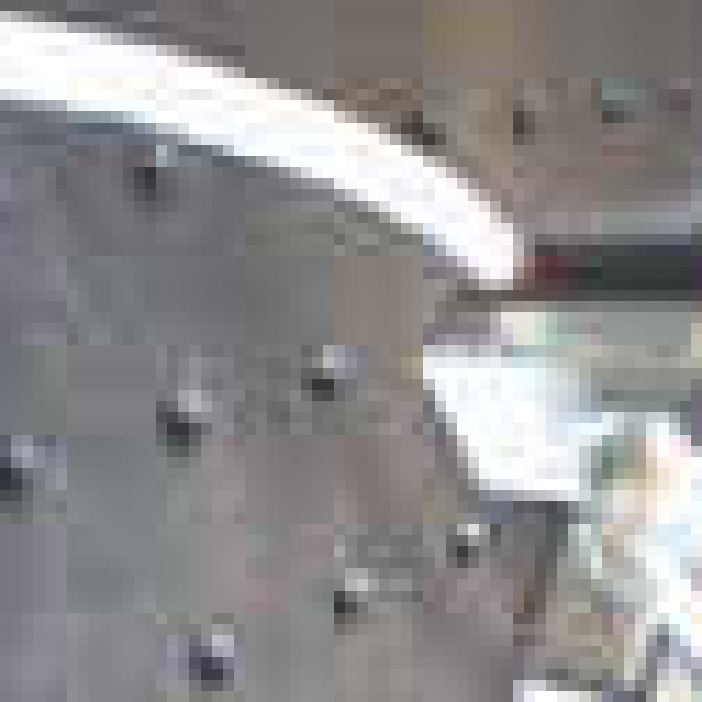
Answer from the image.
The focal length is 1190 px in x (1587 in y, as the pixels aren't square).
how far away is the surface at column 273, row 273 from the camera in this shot approx. 166 mm
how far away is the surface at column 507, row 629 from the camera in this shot approx. 197 mm
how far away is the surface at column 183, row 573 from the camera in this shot approx. 155 mm
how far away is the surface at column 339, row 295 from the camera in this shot approx. 174 mm
